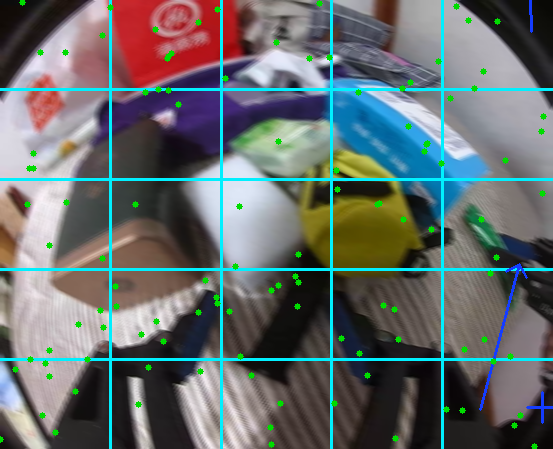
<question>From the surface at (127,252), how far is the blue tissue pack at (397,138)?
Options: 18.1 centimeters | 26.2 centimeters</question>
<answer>18.1 centimeters</answer>
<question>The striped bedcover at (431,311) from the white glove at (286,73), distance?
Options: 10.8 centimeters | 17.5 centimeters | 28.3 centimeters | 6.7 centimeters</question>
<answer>28.3 centimeters</answer>
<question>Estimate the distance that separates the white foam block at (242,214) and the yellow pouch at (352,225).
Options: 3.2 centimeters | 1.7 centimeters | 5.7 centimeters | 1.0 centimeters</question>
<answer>5.7 centimeters</answer>
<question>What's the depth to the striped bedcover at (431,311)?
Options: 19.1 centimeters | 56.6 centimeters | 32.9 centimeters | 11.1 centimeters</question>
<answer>11.1 centimeters</answer>
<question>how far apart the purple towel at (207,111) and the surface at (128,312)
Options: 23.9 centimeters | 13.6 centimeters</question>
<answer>23.9 centimeters</answer>
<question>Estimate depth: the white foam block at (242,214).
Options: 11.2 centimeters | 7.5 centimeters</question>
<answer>11.2 centimeters</answer>
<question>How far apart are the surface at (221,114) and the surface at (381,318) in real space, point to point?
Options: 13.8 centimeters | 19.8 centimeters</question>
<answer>19.8 centimeters</answer>
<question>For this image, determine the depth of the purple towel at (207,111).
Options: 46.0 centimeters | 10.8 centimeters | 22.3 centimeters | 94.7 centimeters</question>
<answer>22.3 centimeters</answer>
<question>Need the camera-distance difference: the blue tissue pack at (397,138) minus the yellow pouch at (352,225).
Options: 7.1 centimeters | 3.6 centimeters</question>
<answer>3.6 centimeters</answer>
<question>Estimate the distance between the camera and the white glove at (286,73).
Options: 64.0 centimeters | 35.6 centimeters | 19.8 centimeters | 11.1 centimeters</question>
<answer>19.8 centimeters</answer>
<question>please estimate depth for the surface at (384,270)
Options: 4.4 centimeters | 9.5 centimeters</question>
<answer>9.5 centimeters</answer>
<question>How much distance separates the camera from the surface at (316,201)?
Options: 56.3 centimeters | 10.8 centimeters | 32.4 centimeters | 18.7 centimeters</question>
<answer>10.8 centimeters</answer>
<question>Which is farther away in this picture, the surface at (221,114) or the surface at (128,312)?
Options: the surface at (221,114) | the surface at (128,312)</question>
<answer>the surface at (221,114)</answer>
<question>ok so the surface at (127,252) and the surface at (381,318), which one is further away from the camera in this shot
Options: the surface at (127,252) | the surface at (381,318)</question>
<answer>the surface at (381,318)</answer>
